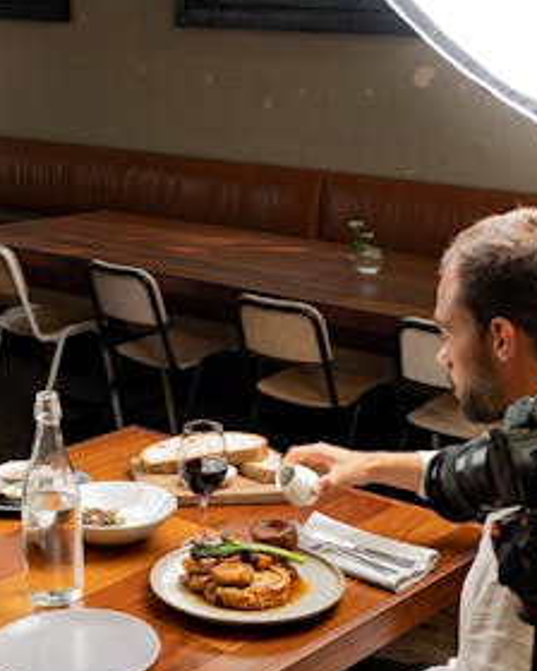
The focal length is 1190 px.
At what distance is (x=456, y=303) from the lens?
5.55ft

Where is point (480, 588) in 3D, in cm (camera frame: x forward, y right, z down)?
(158, 28, 33)

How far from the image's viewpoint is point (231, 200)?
19.3 feet

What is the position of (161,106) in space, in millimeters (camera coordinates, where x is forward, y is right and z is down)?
(6270, -565, -1213)

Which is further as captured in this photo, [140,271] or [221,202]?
[221,202]

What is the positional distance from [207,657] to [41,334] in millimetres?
3200

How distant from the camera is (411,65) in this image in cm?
534

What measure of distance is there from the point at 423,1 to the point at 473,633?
2.92ft

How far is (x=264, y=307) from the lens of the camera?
3883 mm

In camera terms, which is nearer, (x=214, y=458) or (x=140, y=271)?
(x=214, y=458)

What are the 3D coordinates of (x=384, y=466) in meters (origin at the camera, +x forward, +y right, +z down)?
(2.12, 0.21, 0.23)

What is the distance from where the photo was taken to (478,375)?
66.3 inches

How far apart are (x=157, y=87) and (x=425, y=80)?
161 centimetres

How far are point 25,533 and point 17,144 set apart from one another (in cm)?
536

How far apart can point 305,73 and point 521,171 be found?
1195 mm

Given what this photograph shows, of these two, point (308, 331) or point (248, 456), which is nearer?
point (248, 456)

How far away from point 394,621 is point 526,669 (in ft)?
1.09

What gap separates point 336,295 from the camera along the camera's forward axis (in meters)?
4.06

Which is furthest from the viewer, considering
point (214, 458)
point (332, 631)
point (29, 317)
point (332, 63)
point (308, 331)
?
point (332, 63)

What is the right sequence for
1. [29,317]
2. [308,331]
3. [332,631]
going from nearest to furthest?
1. [332,631]
2. [308,331]
3. [29,317]

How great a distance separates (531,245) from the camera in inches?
64.1

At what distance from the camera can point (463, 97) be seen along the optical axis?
5.23 m

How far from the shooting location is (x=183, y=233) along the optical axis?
5.28 m
